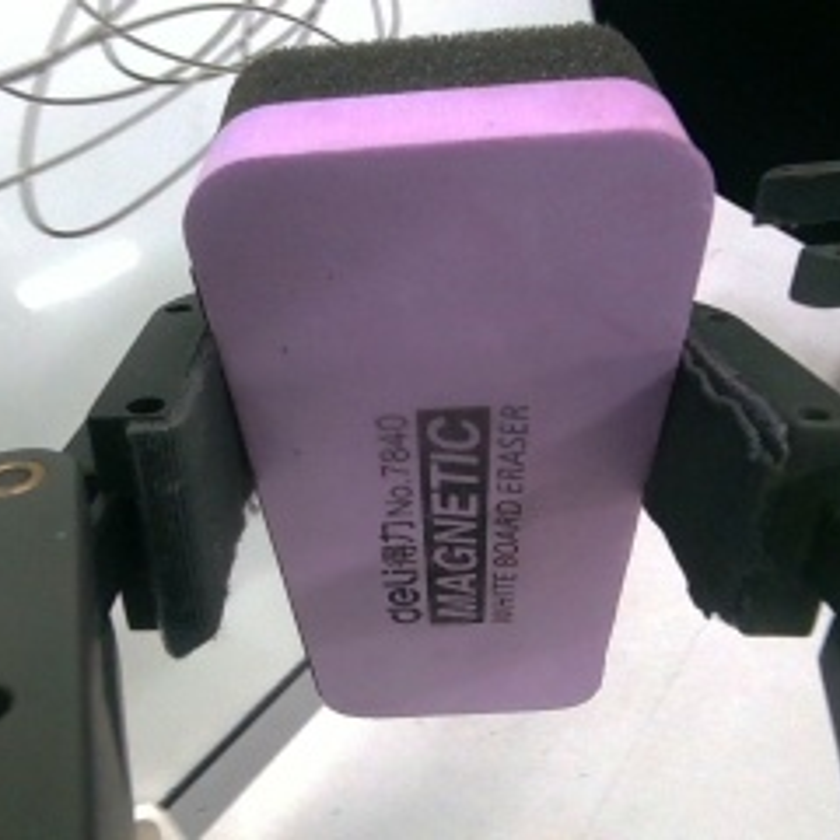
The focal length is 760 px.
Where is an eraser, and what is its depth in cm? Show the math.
Pixel: (446, 383)
Endpoints: (233, 392), (676, 359)
Span in the image = sqrt((676 - 233)^2 + (392 - 359)^2) = 444 px
Real span ≈ 5.4 cm
Distance = focal length * real span / span in the image = 760 * 5.4 / 444 = 9.2 cm
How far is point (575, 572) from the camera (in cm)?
11.4
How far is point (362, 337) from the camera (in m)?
0.09
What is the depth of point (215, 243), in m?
0.08
